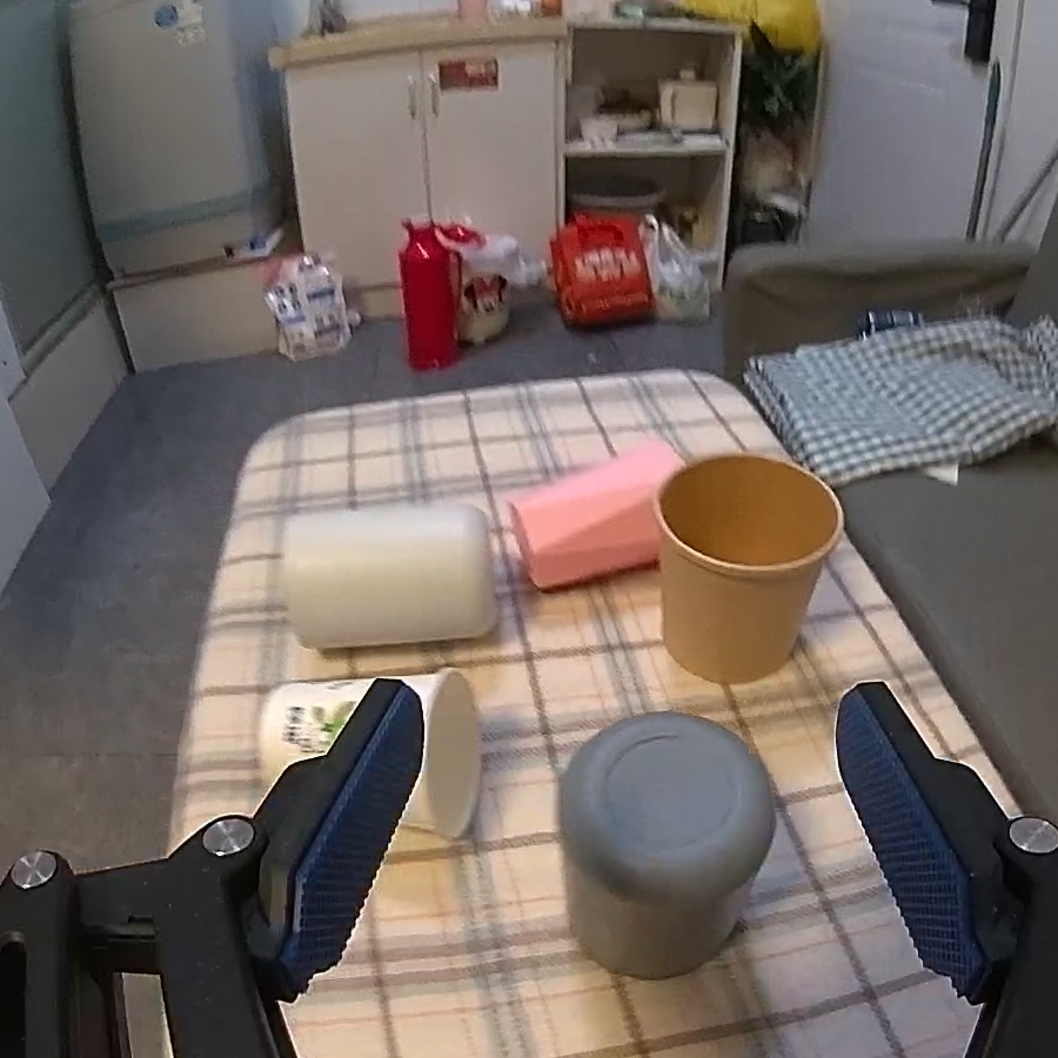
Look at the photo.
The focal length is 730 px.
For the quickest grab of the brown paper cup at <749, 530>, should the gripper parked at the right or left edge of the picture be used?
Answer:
right
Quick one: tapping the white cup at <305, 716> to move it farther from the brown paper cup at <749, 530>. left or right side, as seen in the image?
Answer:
right
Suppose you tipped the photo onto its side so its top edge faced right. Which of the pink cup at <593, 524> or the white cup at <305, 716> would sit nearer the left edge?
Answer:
the white cup
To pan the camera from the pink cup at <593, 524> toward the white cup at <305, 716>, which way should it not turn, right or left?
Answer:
right
